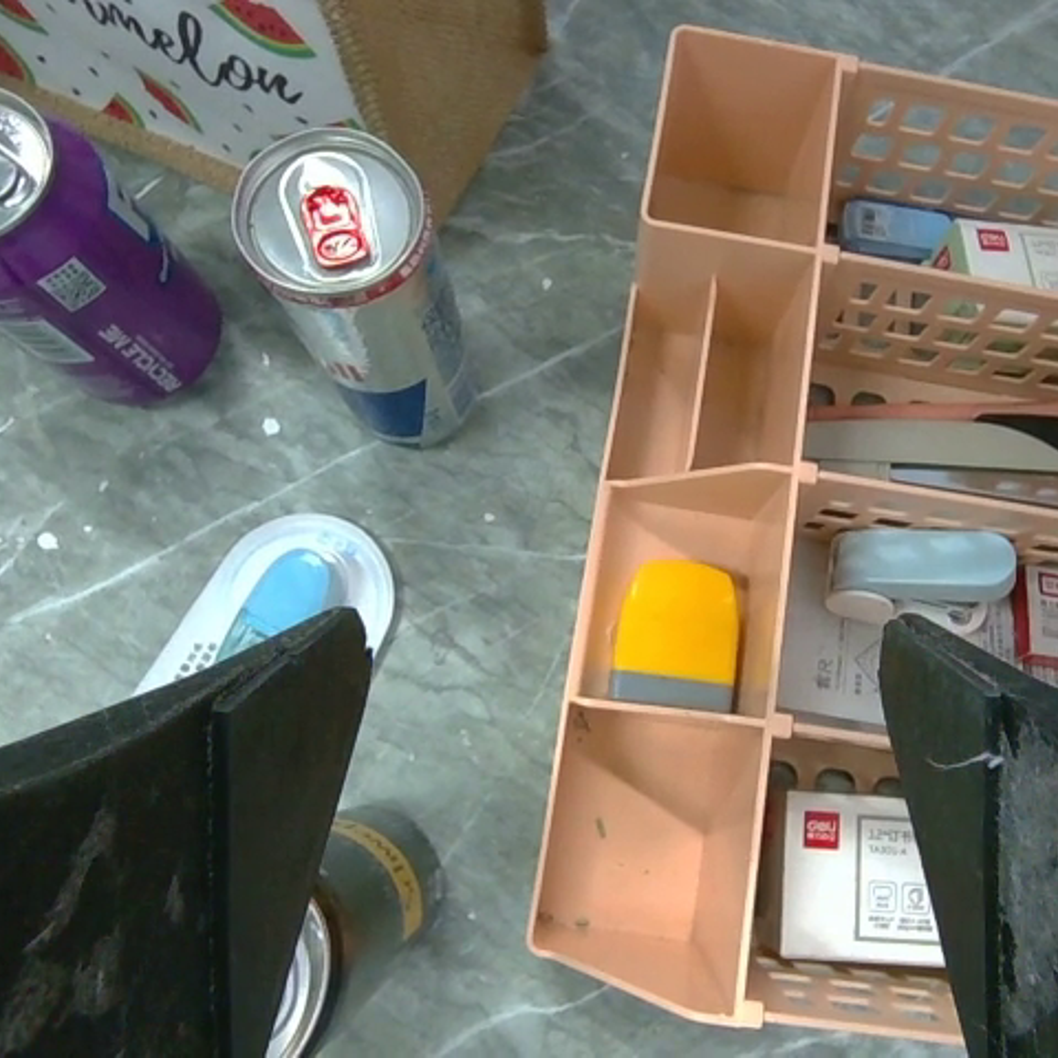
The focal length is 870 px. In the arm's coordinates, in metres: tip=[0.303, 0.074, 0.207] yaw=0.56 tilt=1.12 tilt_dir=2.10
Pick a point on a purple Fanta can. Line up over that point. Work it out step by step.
Purple Fanta can: pixel (45, 247)
Going straight down, the gripper lands at: (610, 677)
Error right in the picture ≈ -0.172 m
Error up in the picture ≈ 0.119 m
Picture right, in the arm's axes = (cos(yaw), sin(yaw)) = (cos(0.56), sin(0.56)) = (0.847, 0.531)
Picture up, in the arm's axes = (-sin(yaw), cos(yaw)) = (-0.531, 0.847)
Move = error right * picture right + error up * picture up = -0.172 * (0.847, 0.531) + 0.119 * (-0.531, 0.847) = (-0.209, 0.009) m
Goal = tip + move = (0.303, 0.074) + (-0.209, 0.009) = (0.094, 0.083) m
Distance to move = sqrt((-0.209)^2 + 0.009^2) = 0.209 m
Already lined up (within 0.02 m)? 0.209 >= 0.02, so no
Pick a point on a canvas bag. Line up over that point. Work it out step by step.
Canvas bag: pixel (190, 82)
Going straight down, the gripper lands at: (610, 677)
Error right in the picture ≈ -0.162 m
Error up in the picture ≈ 0.215 m
Picture right, in the arm's axes = (cos(yaw), sin(yaw)) = (cos(0.56), sin(0.56)) = (0.847, 0.531)
Picture up, in the arm's axes = (-sin(yaw), cos(yaw)) = (-0.531, 0.847)
Move = error right * picture right + error up * picture up = -0.162 * (0.847, 0.531) + 0.215 * (-0.531, 0.847) = (-0.251, 0.096) m
Goal = tip + move = (0.303, 0.074) + (-0.251, 0.096) = (0.052, 0.170) m
Distance to move = sqrt((-0.251)^2 + 0.096^2) = 0.269 m
Already lined up (within 0.02 m)? 0.269 >= 0.02, so no
